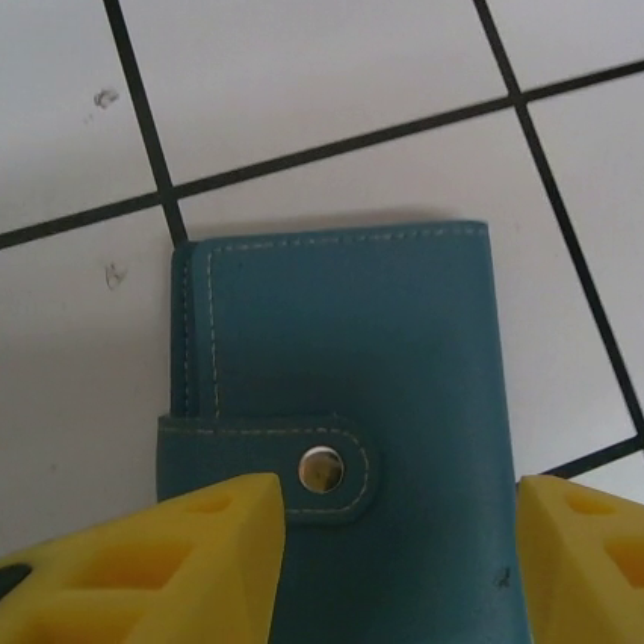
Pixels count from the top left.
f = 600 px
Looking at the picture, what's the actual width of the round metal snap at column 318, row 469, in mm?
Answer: 10 mm
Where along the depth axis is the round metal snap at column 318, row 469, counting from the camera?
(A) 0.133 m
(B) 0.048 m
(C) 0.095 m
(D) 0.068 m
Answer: A
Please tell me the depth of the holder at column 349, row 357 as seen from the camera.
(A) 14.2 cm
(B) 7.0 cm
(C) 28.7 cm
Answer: A
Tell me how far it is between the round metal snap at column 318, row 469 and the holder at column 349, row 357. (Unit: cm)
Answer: 2.6 cm
